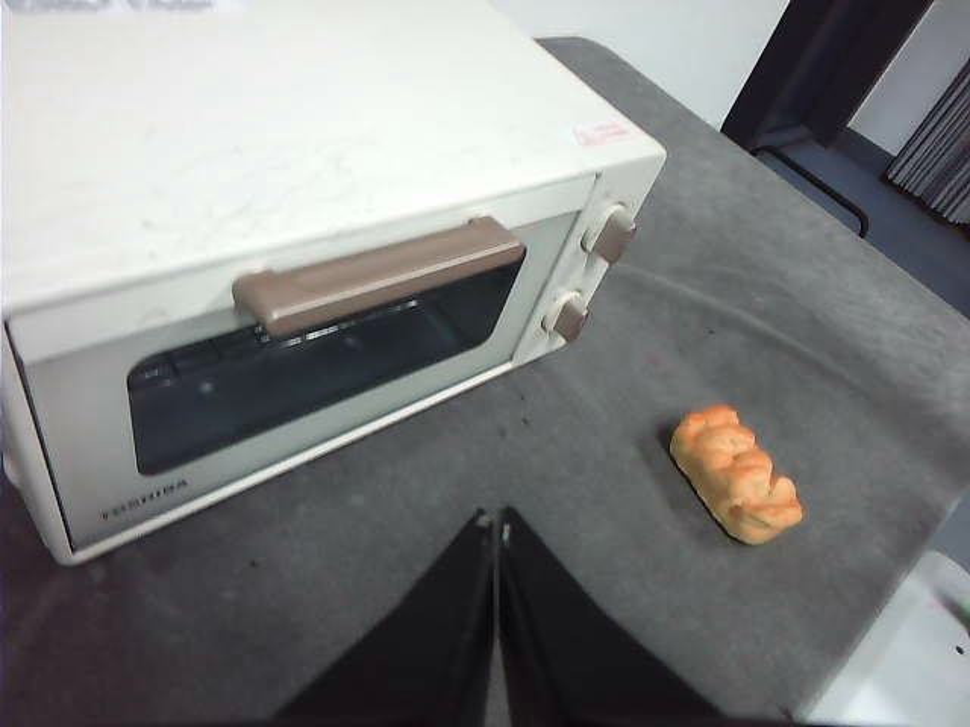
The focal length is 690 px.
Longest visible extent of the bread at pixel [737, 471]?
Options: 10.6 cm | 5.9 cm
10.6 cm
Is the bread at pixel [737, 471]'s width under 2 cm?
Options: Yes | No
No
